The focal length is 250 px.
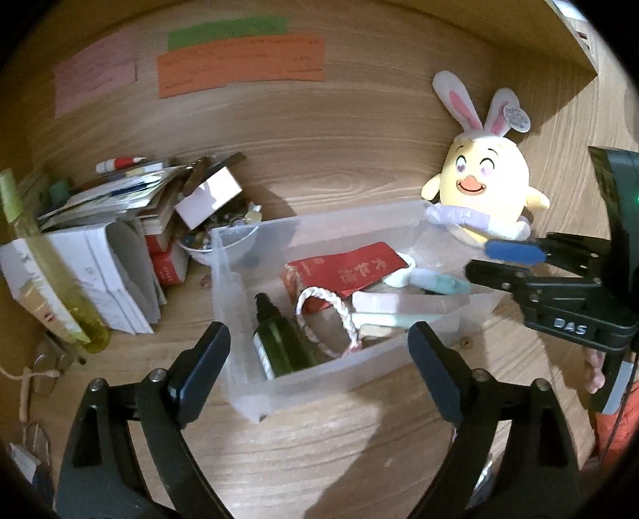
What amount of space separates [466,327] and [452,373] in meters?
0.168

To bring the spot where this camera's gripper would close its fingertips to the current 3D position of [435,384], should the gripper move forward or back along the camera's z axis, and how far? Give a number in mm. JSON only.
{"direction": "back", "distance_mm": 57}

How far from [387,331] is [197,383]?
0.170 meters

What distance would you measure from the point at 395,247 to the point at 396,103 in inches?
8.28

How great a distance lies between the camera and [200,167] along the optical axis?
0.730ft

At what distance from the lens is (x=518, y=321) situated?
22.6cm

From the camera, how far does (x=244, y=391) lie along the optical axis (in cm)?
11.1

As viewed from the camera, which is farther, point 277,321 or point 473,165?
point 473,165

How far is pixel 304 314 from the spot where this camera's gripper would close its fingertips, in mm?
102

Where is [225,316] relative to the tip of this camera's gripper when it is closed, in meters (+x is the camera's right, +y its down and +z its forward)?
(-0.062, 0.003, 0.021)

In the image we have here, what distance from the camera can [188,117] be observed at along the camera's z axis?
231 millimetres

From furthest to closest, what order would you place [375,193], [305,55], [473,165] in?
[375,193] → [473,165] → [305,55]

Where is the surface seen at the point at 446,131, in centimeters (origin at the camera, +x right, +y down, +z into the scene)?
(21.4, -21.4, 33.3)

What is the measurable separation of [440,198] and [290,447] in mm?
390

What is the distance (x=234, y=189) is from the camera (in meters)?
0.241

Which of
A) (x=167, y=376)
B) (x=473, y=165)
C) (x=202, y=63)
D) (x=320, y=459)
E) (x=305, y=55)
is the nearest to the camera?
(x=167, y=376)

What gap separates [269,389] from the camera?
0.116 meters

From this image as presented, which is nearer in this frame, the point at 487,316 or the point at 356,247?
the point at 487,316

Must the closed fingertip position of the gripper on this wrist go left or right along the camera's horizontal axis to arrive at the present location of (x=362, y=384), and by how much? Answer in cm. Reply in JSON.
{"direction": "right", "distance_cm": 3.7}

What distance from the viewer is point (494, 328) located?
22.2cm

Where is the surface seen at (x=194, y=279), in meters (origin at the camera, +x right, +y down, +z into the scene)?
(-0.155, 0.025, 0.275)

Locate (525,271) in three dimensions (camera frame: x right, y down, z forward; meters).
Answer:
(0.135, 0.008, 0.119)

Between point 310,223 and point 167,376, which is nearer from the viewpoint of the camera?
point 167,376

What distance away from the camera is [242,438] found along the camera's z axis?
0.477 feet

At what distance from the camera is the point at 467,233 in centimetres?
23.3

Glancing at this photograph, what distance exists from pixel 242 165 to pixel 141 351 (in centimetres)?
25.5

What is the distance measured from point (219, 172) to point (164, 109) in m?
0.124
